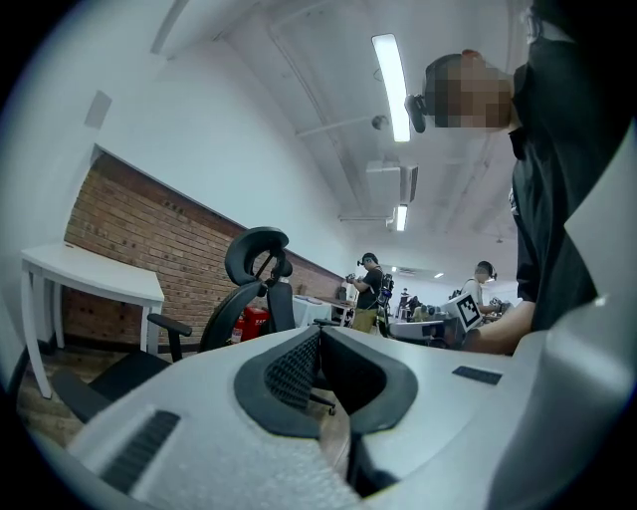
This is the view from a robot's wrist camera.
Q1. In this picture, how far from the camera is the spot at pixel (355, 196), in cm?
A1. 333.3

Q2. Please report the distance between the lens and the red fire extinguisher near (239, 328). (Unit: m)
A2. 1.512

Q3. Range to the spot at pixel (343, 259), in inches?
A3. 175.6

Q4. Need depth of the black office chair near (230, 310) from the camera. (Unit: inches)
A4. 8.6

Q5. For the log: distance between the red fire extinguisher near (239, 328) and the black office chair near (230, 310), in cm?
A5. 170.4

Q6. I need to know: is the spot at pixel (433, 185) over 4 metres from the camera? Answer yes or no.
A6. No

